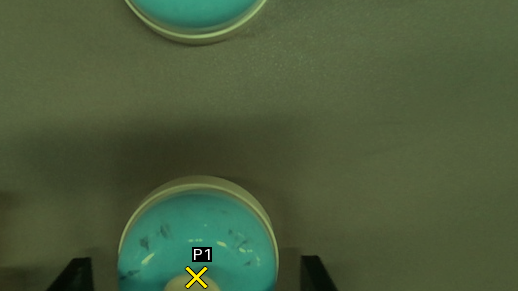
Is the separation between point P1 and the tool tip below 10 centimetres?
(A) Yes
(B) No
A
